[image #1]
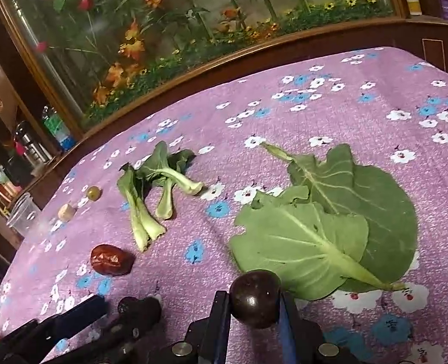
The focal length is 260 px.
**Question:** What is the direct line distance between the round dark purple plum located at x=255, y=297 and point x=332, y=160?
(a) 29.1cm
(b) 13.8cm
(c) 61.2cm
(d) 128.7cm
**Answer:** b

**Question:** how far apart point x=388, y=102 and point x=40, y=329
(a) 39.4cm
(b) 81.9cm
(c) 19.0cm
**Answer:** a

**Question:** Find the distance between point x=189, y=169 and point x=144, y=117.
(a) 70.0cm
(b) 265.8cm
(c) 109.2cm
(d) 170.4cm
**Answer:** c

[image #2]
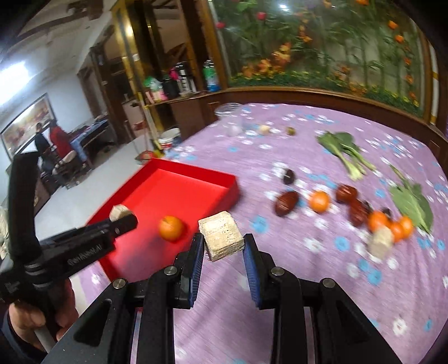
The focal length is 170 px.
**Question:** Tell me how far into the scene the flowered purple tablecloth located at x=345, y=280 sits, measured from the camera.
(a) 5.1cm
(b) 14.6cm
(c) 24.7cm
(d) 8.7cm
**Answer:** b

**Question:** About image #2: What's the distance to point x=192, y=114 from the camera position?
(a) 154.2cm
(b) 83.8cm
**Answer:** a

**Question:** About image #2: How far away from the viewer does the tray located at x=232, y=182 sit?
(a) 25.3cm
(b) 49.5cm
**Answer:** a

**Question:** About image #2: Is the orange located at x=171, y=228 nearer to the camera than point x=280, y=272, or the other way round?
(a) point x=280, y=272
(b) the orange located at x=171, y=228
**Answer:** a

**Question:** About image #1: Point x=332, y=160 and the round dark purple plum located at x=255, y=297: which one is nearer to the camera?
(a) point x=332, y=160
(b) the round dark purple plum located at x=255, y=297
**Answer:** b

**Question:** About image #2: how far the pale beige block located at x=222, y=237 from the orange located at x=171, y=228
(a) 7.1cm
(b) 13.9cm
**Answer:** b

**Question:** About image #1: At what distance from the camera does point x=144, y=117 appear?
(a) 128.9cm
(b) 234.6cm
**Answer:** a

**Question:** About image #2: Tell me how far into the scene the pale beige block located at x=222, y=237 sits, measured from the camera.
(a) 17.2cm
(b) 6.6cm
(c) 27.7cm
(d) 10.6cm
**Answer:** d

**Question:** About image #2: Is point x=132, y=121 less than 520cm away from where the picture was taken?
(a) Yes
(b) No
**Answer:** a

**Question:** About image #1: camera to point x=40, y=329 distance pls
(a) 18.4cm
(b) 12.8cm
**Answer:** b

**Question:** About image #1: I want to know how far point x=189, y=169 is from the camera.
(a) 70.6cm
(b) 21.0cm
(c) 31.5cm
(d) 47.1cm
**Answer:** c

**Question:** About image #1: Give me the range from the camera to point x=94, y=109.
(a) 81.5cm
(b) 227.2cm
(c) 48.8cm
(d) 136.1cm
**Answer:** d

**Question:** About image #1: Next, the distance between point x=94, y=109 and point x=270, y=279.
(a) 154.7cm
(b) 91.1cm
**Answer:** a

